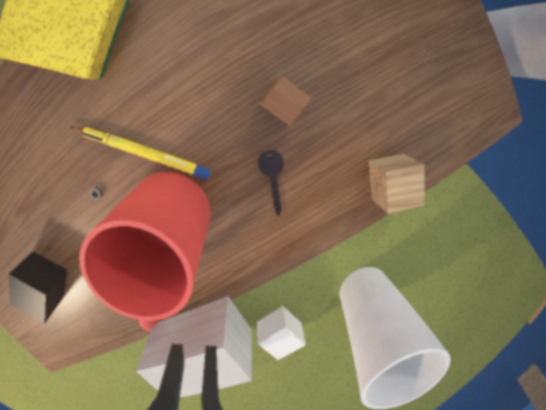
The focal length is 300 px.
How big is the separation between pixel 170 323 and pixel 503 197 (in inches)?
53.59

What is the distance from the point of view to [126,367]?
0.305 metres

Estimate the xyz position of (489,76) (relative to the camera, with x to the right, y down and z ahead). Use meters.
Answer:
(0.205, -0.117, 0.212)

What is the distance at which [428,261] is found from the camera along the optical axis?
277 mm

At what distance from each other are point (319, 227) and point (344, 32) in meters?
0.156

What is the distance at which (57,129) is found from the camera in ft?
0.643

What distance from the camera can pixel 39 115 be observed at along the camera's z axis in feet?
0.620

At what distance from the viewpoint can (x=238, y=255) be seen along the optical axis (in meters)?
0.253

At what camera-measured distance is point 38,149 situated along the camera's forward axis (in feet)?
0.654

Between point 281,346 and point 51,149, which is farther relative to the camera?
point 281,346

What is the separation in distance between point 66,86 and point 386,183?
25.6 cm

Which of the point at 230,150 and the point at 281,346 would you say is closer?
the point at 230,150

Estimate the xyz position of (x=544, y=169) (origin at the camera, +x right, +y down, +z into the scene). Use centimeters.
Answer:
(130.0, -17.5, 101.8)

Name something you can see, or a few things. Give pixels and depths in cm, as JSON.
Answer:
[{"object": "cup", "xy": [389, 342], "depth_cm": 17.8}, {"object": "nut", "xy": [93, 196], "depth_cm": 21.8}, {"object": "mug", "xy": [144, 259], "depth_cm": 21.1}, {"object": "key", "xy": [271, 172], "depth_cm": 22.5}, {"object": "block", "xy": [194, 336], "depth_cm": 23.3}, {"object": "pencil", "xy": [144, 152], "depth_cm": 20.5}]

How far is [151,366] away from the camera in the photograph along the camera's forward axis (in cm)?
21.5

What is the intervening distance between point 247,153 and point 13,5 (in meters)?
0.227

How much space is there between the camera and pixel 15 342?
0.285m

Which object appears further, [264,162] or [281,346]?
[281,346]
